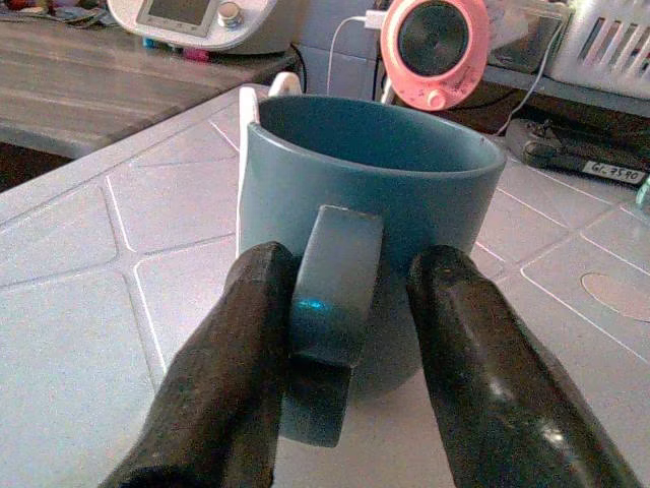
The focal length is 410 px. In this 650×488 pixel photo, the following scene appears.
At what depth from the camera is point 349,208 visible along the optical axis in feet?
0.300

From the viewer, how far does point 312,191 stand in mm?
92

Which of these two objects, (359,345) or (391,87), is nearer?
(359,345)

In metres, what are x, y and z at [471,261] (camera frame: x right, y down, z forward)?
(0.033, 0.005, 0.092)

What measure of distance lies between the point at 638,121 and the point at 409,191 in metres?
0.550

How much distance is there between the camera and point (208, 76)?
0.515 metres

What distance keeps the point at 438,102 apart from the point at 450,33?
74mm

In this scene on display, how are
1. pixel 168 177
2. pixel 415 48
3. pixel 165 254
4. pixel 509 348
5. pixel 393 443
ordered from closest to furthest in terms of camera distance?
pixel 509 348
pixel 393 443
pixel 165 254
pixel 168 177
pixel 415 48

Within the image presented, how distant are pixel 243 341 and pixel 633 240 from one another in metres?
0.354

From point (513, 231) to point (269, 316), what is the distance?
10.44 inches

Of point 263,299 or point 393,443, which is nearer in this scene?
point 263,299

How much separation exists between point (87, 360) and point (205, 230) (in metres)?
0.093

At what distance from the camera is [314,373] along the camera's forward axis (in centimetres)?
7.9

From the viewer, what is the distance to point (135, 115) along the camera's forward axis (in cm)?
35.1

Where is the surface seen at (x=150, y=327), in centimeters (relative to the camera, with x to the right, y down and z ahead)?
(-6.9, 3.6, 16.3)

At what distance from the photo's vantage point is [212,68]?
55.7 cm

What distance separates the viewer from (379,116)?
0.526ft

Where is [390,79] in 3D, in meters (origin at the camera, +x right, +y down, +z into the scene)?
(0.080, -0.192, 0.499)

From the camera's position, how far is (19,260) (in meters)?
0.182

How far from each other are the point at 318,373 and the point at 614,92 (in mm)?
548

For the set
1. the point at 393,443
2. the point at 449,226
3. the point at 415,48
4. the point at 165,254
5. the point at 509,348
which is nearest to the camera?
the point at 509,348

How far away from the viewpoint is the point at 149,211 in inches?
9.05

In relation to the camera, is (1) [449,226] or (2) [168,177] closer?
(1) [449,226]
